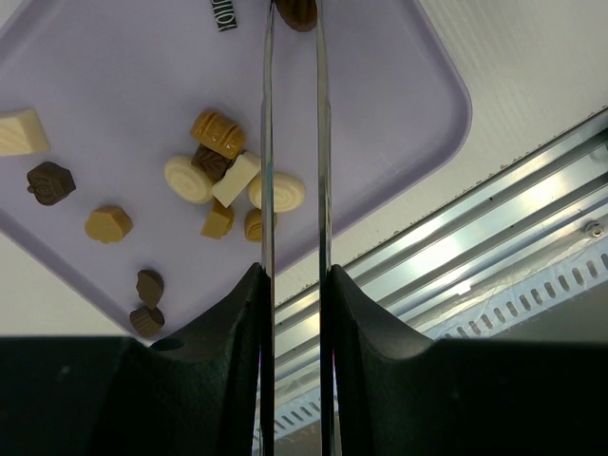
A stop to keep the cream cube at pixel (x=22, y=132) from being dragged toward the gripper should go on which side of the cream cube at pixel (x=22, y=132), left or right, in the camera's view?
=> right
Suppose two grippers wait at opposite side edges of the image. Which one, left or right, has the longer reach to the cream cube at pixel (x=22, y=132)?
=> right
